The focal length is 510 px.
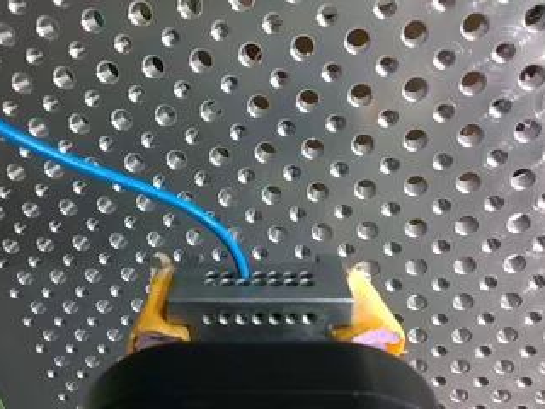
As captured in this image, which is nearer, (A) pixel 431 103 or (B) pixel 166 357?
(B) pixel 166 357

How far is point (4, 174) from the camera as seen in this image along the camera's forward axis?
0.789 ft

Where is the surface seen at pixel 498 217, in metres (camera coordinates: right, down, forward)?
(0.093, 0.005, 0.217)

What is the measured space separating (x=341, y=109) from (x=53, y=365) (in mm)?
228

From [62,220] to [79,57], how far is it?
0.08 metres

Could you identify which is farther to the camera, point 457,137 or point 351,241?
point 351,241

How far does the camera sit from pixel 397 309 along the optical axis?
0.807 feet

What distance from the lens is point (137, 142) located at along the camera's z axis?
8.79 inches

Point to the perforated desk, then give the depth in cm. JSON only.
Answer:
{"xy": [440, 171], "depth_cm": 21.1}

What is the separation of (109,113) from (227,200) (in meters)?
0.06

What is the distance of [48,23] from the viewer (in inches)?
8.04

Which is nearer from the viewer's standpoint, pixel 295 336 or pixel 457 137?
pixel 295 336

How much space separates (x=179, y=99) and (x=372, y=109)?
3.06 inches

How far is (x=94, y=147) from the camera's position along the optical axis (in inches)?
8.95

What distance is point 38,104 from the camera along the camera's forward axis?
221 mm

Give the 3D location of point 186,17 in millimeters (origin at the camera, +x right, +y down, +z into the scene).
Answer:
(-33, -71, 196)

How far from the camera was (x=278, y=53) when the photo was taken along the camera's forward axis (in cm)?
19.8

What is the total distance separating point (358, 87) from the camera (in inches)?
8.04
